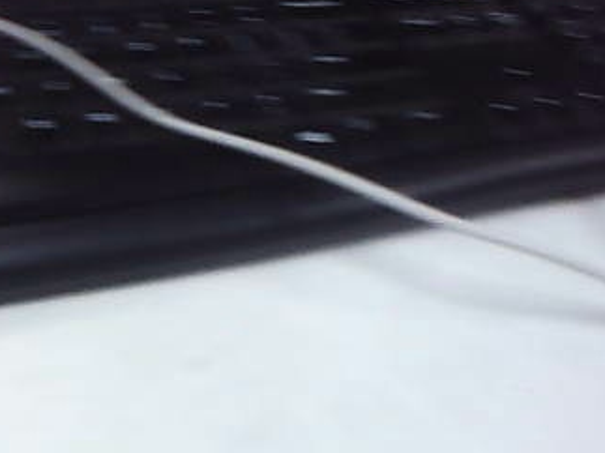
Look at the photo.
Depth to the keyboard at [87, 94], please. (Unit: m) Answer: 0.26
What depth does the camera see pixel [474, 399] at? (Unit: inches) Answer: 9
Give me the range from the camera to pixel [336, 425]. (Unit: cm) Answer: 21
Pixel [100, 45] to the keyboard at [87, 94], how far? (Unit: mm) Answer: 29
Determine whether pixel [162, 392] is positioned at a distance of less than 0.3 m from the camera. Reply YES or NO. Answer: YES
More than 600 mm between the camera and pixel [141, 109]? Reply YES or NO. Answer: NO
